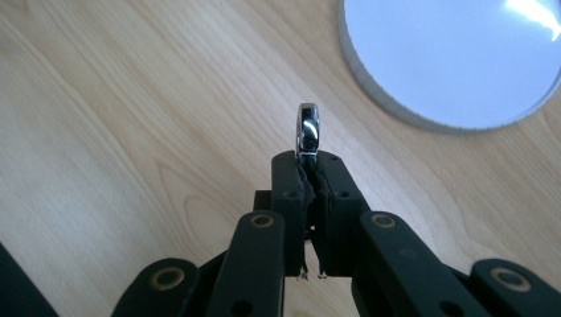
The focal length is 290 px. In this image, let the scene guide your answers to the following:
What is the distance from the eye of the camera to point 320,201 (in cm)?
8.7

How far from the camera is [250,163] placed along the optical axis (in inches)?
7.48

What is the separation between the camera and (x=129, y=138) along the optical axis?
0.613 feet

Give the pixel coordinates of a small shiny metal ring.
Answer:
(307, 130)

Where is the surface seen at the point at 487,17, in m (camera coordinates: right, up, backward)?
(0.151, 0.102, -0.208)

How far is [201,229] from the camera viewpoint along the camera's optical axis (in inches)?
7.15

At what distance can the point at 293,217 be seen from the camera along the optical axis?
7.9 cm

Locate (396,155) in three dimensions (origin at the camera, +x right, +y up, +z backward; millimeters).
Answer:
(80, 2, -198)

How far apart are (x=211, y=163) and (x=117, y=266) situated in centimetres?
8.4

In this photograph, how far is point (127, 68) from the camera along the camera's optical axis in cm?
19.4

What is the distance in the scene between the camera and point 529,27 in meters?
0.209

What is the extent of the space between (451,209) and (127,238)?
0.214m

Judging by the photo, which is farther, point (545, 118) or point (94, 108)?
point (545, 118)

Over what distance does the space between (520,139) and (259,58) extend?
198 millimetres

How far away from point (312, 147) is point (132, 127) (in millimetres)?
140

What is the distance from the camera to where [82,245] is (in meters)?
0.175
